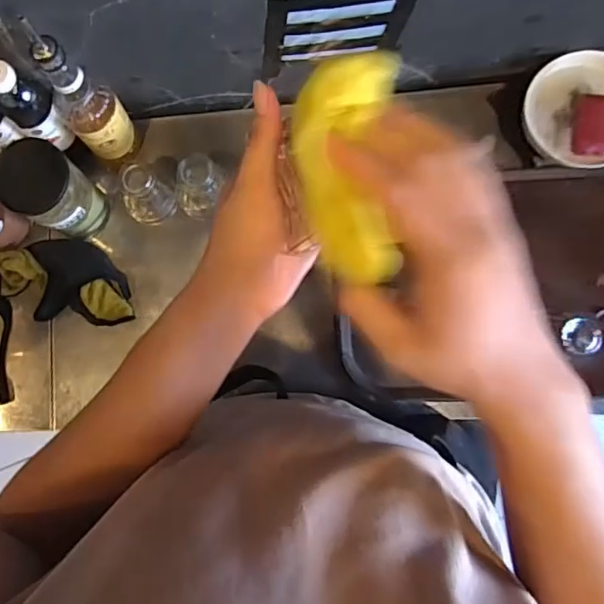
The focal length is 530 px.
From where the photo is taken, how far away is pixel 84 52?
0.567 meters

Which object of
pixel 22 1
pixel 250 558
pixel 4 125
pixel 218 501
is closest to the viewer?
pixel 250 558

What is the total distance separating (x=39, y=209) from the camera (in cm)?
57.7

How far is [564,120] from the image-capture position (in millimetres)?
752

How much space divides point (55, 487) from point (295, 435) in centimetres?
17.5

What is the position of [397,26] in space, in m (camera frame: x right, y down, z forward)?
(0.096, -0.306, 0.616)

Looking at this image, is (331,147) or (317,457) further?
(317,457)

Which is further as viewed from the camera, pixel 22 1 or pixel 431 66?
pixel 431 66

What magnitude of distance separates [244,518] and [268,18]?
0.502 meters

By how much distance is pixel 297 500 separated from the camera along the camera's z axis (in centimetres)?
31.3

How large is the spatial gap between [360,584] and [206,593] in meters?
0.076

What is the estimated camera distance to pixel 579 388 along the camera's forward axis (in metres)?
0.339

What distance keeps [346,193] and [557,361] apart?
0.153 metres

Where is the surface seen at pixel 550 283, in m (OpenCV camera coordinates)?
(0.307, -0.028, 0.787)

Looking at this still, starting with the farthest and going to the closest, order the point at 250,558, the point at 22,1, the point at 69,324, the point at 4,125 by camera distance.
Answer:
the point at 69,324
the point at 4,125
the point at 22,1
the point at 250,558

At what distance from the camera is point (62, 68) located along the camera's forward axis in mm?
511

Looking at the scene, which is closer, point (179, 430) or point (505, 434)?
point (505, 434)

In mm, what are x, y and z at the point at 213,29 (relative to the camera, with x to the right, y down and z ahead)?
(-102, -300, 566)

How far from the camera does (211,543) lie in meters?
0.263

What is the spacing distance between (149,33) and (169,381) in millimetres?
416

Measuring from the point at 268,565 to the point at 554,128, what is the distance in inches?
26.88

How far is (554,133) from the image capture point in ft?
2.466

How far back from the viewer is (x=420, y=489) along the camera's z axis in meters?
0.380
